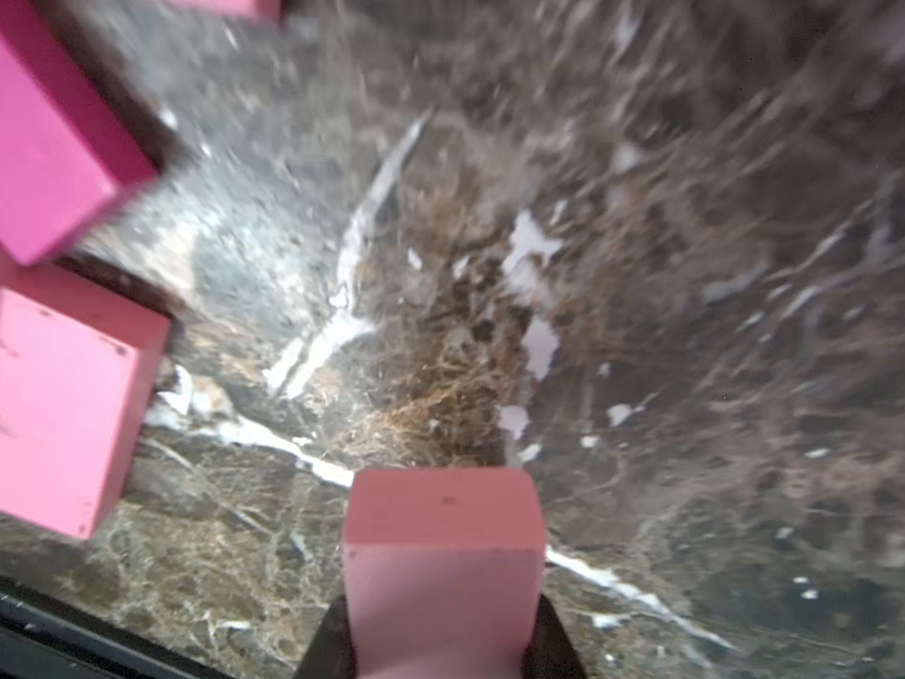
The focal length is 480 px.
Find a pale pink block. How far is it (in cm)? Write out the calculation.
Location: (441, 532)
Endpoints: (348, 614), (535, 614)
Size in the image = 535 - 348 = 187 px
Physical size ≈ 2.8 cm
Depth = focal length × physical size / size in the image = 480 × 2.8 / 187 = 7.2 cm
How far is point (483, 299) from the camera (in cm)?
11.3
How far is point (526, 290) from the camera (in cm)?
11.2
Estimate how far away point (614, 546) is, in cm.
14.5
